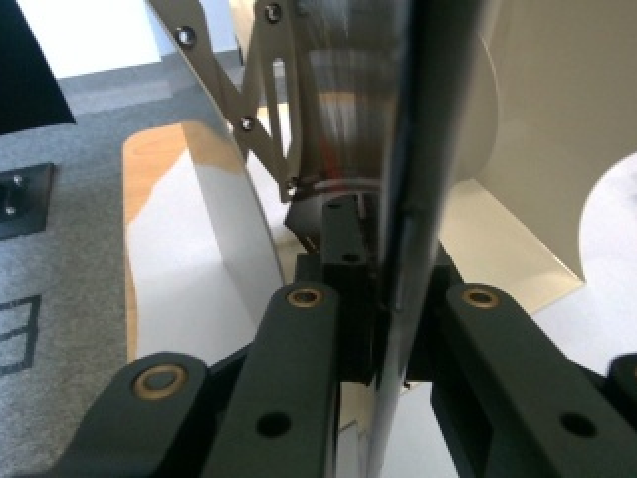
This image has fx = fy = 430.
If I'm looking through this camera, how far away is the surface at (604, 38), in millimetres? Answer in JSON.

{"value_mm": 207}

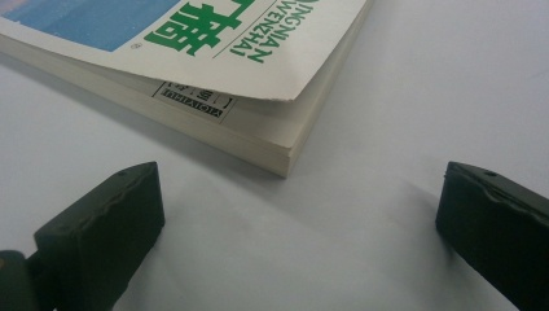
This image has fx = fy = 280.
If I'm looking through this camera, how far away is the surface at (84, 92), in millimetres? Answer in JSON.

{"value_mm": 120}

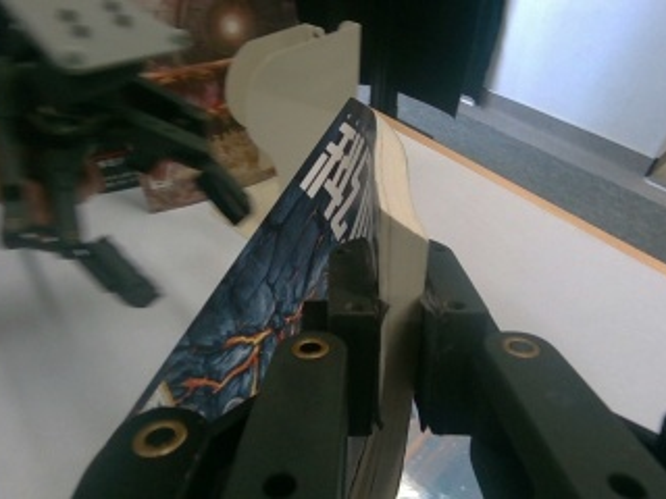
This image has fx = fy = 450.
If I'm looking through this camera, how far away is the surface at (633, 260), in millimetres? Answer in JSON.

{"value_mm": 415}

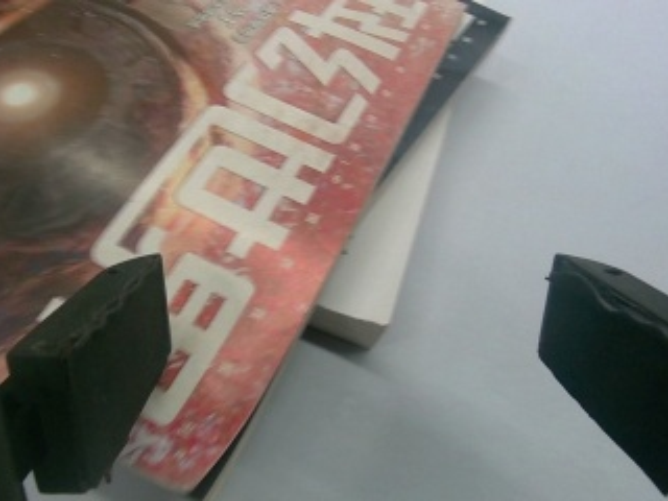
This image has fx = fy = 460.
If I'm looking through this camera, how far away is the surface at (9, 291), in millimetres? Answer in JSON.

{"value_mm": 94}

